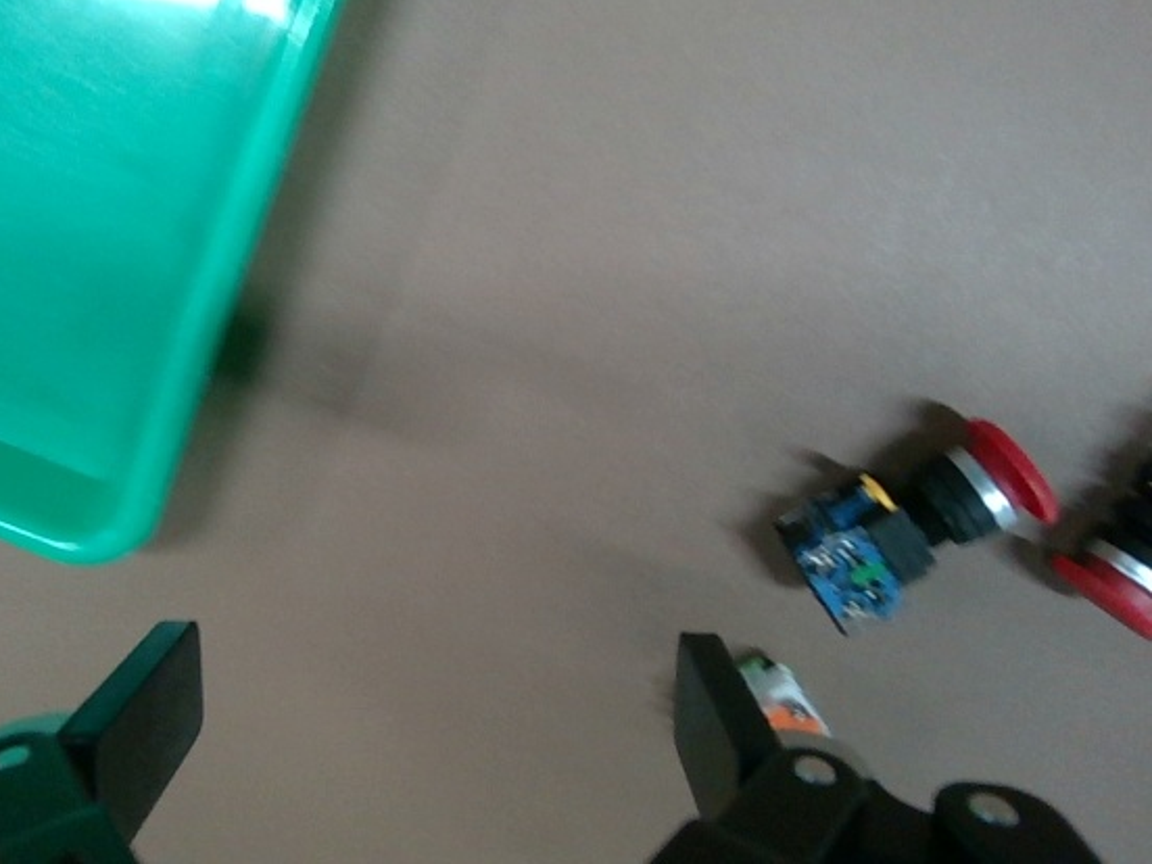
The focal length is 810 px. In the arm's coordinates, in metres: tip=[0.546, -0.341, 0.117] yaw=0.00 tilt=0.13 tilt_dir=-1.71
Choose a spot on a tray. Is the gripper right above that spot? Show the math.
Tray: at (69, 51)
Going straight down, the gripper lands at: (467, 473)
Gap right in the image ≈ -0.118 m
Gap up in the image ≈ 0.142 m
Image right, in the arm's axes = (cos(yaw), sin(yaw)) = (cos(0.00), sin(0.00)) = (1.000, 0.000)
Image up, in the arm's axes = (-sin(yaw), cos(yaw)) = (0.000, 1.000)
Move = gap right × image right + gap up × image up = -0.118 × (1.000, 0.000) + 0.142 × (0.000, 1.000) = (-0.118, 0.142) m
Goal = tip + move = (0.546, -0.341) + (-0.118, 0.142) = (0.428, -0.199) m
Length of the move = √((-0.118)² + 0.142²) = 0.185 m
Lined up (within 0.02 m)? 0.185 ≥ 0.02, so no
